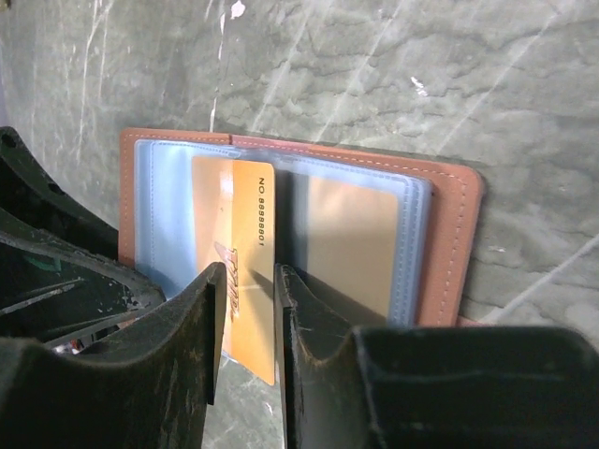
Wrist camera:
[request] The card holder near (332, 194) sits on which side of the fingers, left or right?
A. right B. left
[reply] A.
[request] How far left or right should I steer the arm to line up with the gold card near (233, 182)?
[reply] Left: 7 millimeters
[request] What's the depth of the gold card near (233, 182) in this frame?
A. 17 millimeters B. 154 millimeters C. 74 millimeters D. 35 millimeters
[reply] B.
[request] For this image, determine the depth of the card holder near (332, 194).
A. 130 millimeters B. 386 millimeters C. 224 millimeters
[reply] A.
